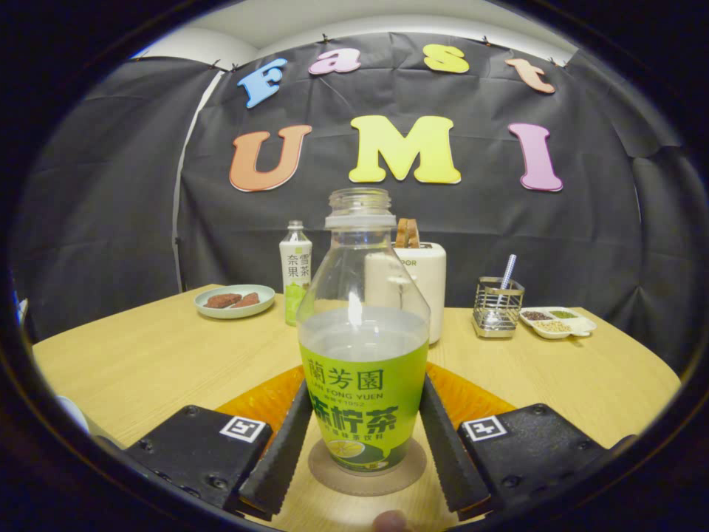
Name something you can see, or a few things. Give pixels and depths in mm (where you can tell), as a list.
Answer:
- bottle [365, 355]: 87 mm
- orange mat [266, 399]: 94 mm
- bench [139, 362]
- round brown coaster [369, 483]

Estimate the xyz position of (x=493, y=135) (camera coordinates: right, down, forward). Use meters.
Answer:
(0.417, -0.465, 0.524)

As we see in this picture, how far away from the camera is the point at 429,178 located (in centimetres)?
60.0

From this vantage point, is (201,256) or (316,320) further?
(201,256)

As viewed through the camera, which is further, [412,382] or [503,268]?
[503,268]

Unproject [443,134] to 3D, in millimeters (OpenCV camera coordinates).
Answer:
(258, -453, 569)

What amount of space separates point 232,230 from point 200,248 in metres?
0.18

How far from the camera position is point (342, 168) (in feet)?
2.12

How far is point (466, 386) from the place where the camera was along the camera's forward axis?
0.10 metres

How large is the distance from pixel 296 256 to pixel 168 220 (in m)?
0.75

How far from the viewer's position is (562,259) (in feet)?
1.64

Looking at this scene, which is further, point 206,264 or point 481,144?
point 206,264

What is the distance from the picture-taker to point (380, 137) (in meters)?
0.61

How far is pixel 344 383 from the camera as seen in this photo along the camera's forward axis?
8.9 cm

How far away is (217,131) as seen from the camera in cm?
70.8

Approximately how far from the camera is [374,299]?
96 mm

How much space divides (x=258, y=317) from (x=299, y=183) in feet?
1.51

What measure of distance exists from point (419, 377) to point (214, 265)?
85.7 centimetres
